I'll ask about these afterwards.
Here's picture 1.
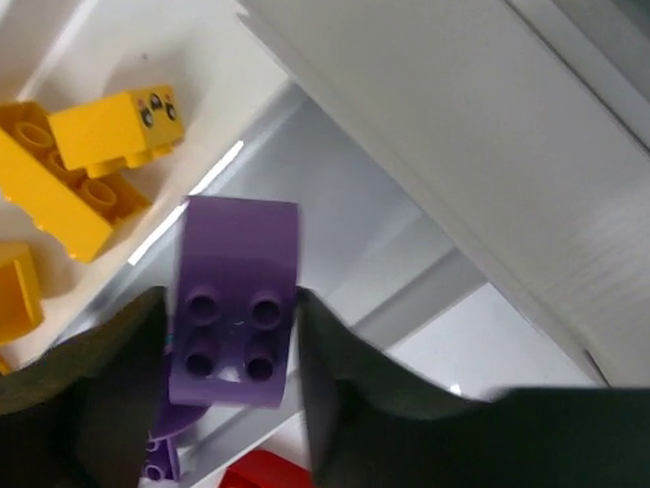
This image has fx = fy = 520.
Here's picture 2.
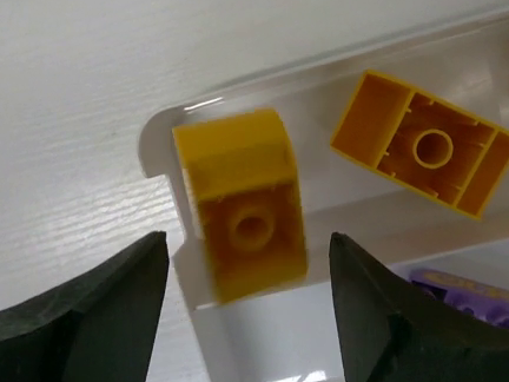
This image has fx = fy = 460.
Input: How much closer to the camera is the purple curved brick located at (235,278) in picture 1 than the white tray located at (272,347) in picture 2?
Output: 0.078 m
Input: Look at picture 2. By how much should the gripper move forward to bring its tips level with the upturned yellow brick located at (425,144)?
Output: 0.036 m
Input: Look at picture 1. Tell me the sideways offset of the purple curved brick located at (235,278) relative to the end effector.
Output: right: 0.002 m
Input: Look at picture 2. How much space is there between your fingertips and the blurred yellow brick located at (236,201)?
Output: 0.016 m
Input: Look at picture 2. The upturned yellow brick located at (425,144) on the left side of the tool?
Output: no
